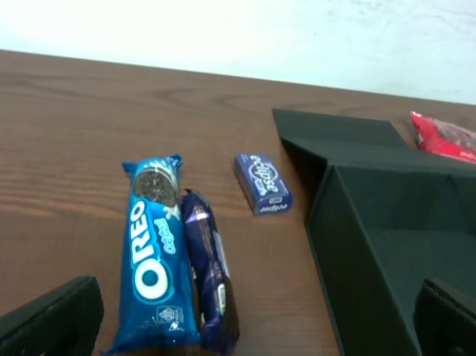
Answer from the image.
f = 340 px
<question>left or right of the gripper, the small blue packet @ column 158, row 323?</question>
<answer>The small blue packet @ column 158, row 323? left.</answer>
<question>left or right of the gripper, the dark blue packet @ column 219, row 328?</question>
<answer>The dark blue packet @ column 219, row 328? left.</answer>
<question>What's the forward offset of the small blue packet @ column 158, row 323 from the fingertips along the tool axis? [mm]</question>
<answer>The small blue packet @ column 158, row 323 is 77 mm ahead.</answer>
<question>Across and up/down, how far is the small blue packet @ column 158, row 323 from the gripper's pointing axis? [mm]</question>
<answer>Go 59 mm left and 102 mm down.</answer>
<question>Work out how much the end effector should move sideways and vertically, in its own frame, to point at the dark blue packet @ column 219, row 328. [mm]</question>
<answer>You'd move 23 mm left and 112 mm down.</answer>
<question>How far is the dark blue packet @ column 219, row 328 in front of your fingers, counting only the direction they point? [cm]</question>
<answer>Around 8 cm forward.</answer>
